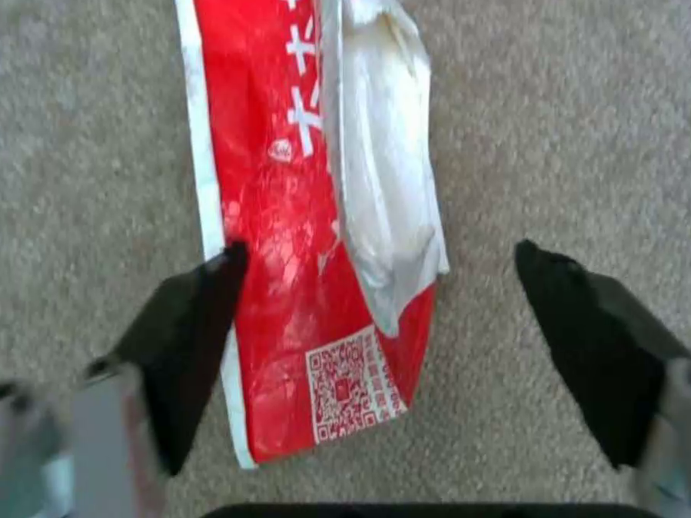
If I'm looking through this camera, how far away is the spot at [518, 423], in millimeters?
159 millimeters

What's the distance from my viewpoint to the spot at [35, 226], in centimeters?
15.0 centimeters

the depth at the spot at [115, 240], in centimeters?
15.1 centimeters

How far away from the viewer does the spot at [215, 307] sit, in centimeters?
10.1 centimeters

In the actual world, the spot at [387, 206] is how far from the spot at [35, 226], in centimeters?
13.8 centimeters

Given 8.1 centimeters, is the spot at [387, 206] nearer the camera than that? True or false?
False

